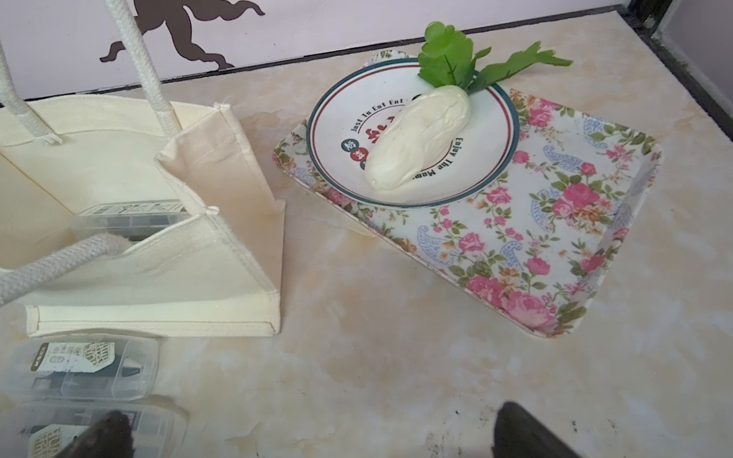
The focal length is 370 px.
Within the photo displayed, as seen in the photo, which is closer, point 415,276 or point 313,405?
point 313,405

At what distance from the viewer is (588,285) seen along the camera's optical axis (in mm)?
300

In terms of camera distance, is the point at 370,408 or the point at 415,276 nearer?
the point at 370,408

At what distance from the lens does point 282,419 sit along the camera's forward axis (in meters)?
0.26

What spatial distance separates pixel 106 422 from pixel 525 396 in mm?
260

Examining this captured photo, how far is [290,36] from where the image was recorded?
50.7cm

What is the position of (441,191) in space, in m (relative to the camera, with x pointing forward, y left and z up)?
(0.344, -0.064, 0.032)

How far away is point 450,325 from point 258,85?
362 millimetres

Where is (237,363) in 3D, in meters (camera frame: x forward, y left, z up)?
(0.284, 0.103, -0.099)

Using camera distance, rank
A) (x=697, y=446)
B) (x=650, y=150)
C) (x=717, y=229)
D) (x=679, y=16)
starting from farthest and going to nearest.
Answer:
(x=679, y=16), (x=650, y=150), (x=717, y=229), (x=697, y=446)

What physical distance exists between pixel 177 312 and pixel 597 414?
1.002ft

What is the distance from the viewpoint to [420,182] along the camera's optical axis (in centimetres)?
35.3

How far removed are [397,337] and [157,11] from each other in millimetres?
494

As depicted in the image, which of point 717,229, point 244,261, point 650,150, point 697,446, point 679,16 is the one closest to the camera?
point 244,261

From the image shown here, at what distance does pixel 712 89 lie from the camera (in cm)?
47.4

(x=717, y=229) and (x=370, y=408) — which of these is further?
(x=717, y=229)

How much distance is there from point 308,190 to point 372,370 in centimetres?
17.3

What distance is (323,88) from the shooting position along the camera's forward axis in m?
0.46

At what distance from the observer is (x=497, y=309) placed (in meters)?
0.30

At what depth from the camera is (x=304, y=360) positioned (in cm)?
28.5

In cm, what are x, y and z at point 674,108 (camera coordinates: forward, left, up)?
(40.4, -29.3, 10.9)

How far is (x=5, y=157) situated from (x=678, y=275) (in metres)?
0.53

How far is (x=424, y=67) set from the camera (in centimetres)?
41.8
